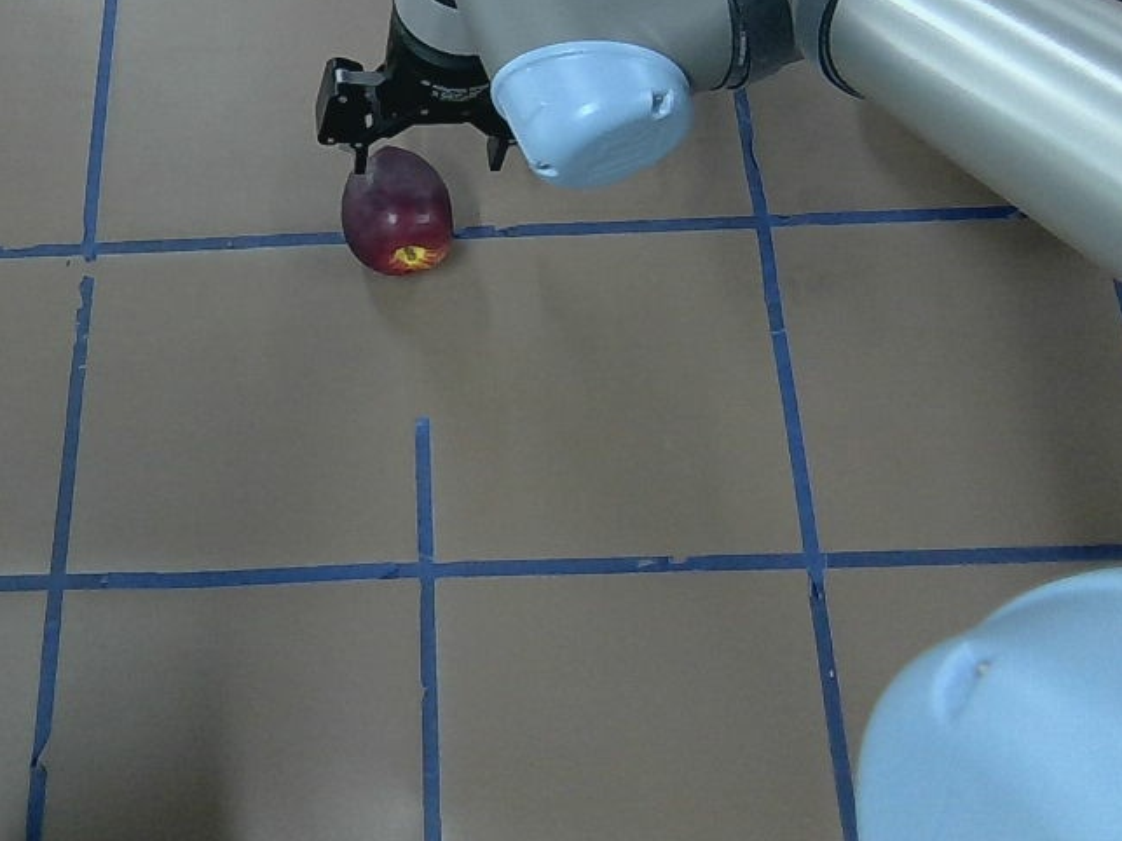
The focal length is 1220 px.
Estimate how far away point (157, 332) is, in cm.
86.5
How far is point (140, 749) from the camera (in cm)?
74.9
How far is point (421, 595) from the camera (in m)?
0.776
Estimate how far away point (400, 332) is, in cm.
85.7
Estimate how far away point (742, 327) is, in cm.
84.0
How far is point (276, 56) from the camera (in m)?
0.952
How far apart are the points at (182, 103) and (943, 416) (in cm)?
58.8
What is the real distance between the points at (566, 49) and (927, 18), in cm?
13.6
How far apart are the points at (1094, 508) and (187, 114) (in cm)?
68.4
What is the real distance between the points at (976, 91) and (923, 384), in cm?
45.1
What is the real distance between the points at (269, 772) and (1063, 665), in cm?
61.7
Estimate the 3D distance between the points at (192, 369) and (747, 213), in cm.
41.1
